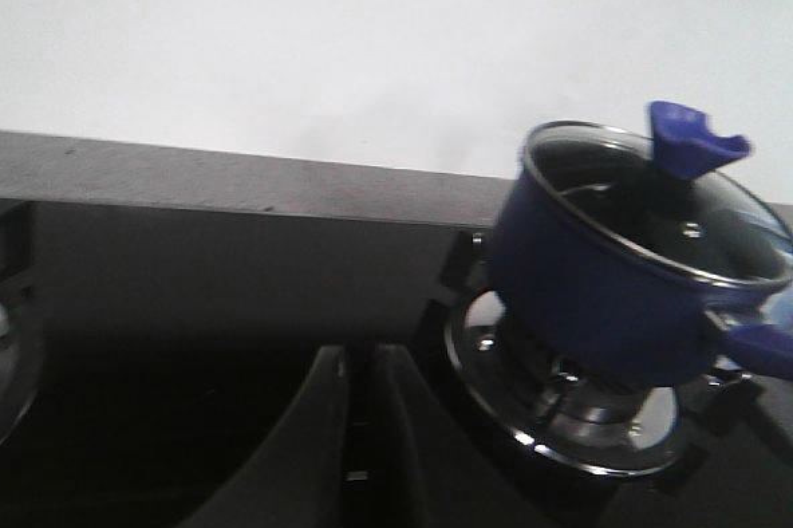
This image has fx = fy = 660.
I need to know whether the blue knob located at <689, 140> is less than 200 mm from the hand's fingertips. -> no
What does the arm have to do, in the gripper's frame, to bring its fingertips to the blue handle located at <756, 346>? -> right by 187 mm, down by 100 mm, forward by 172 mm
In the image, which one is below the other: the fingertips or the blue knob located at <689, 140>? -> the fingertips
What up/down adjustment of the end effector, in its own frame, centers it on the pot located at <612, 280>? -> down by 85 mm
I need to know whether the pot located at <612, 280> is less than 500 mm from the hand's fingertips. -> yes
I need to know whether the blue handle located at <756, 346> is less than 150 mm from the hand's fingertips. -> no
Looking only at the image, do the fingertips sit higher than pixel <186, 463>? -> yes
